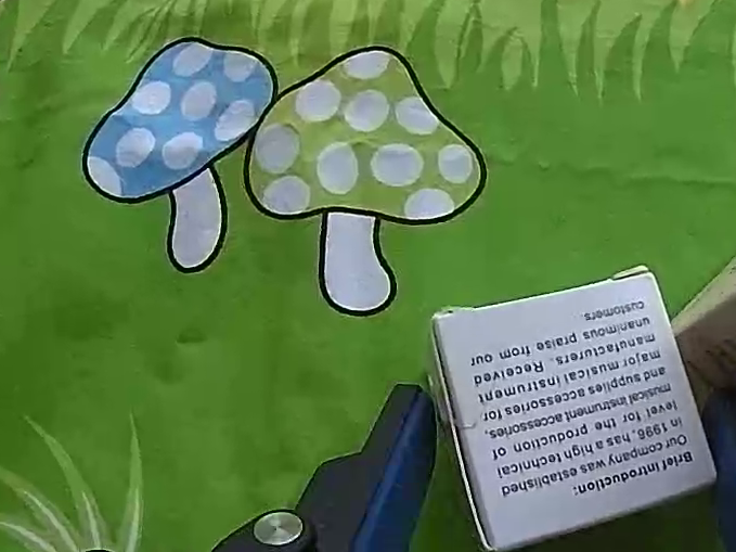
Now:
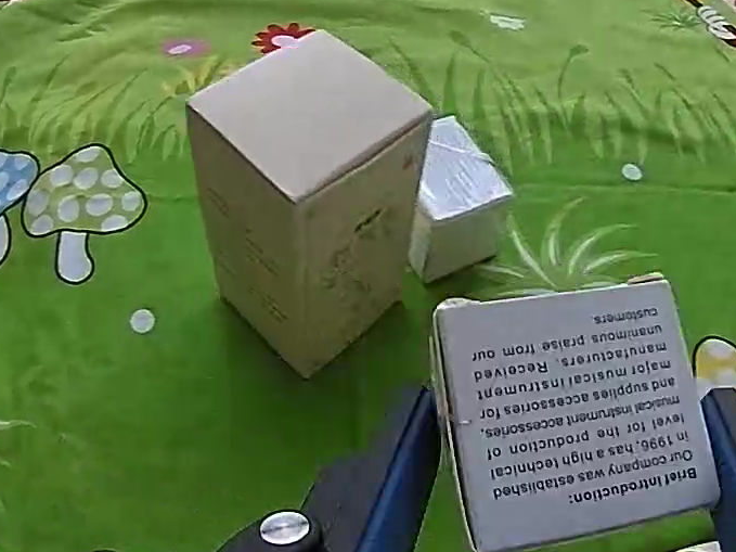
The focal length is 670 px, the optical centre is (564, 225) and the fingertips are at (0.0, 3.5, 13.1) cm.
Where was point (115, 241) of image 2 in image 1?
[432, 239]
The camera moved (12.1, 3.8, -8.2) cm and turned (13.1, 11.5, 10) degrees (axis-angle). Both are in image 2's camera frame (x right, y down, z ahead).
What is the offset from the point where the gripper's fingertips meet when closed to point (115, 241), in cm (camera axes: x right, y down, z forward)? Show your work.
In image 1: (432, 239)
Lens distortion: large, but it mostly cancels out here
Without the rotation = (432, 239) rotated by (-13.1, -11.5, -10) degrees = (296, 440)
Shift in y = 440 - 241 = 199 px
Pixels from centre = 440 - 225 = 215 px
Depth = (focal length * move down - pixels from centre * move ahead) / shift = (670 * 3.8 - 215 * (-8.2)) / 199 = (2546 - (-1763)) / 199 = 4309 / 199 = 21.7 cm
Right of the camera: about -17.4 cm
Down from the camera: about 0.6 cm
Offset = (right, down, depth) - fingertips = (-17.4, 0.6, 21.7) - (0.0, 3.5, 13.1) = (-17.4, -2.9, 8.6) cm
Would the fingertips close on that exact spot? no
